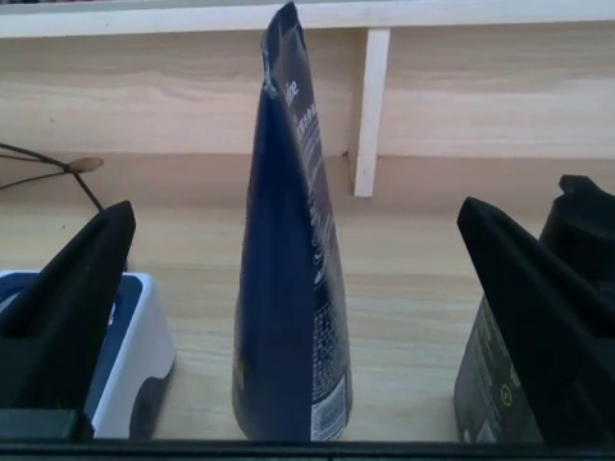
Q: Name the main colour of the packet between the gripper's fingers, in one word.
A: Blue
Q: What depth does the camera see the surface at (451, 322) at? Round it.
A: 28 cm.
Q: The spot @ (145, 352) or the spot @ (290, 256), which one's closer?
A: The spot @ (290, 256).
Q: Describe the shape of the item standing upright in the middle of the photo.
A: It is tall and narrow, wider at the base and tapering to a thin edge at the top.
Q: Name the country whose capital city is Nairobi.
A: Kenya
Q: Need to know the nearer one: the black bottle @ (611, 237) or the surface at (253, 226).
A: The surface at (253, 226).
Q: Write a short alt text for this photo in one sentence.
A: A robot gripper's two black fingers frame an upright packet on a pale wooden surface, with other items partly visible on either side.
